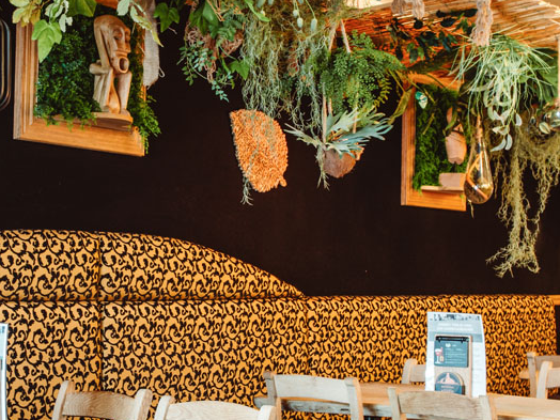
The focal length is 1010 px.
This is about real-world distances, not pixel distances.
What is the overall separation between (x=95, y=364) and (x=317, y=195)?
7.80ft

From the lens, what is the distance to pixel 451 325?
417 centimetres

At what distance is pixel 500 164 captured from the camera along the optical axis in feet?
25.8

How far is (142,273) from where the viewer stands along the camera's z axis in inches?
192

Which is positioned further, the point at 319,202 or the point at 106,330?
the point at 319,202

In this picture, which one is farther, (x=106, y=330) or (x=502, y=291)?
(x=502, y=291)

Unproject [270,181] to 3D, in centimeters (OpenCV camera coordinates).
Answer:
(-6, -17, 599)

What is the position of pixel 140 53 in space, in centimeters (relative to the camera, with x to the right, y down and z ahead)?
(-67, -74, 480)

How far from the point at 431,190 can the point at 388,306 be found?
132cm

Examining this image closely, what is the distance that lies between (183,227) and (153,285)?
1.84 feet

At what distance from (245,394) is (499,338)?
2881 millimetres

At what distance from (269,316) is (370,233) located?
1.61 metres

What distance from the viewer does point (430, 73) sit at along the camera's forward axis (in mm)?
6512

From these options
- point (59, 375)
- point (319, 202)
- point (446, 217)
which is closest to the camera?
point (59, 375)

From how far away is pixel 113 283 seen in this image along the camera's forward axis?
4686 millimetres

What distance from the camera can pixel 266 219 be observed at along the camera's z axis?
5978 mm

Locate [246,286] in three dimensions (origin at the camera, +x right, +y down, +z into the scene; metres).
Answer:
(-0.19, 0.43, 5.59)

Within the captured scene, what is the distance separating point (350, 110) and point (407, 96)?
112cm

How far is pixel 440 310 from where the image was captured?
6884mm

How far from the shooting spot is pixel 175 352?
4.83 metres

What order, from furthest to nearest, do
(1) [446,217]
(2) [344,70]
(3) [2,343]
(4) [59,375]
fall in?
(1) [446,217]
(2) [344,70]
(4) [59,375]
(3) [2,343]

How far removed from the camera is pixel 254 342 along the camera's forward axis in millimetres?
5336

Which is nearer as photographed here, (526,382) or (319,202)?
(319,202)
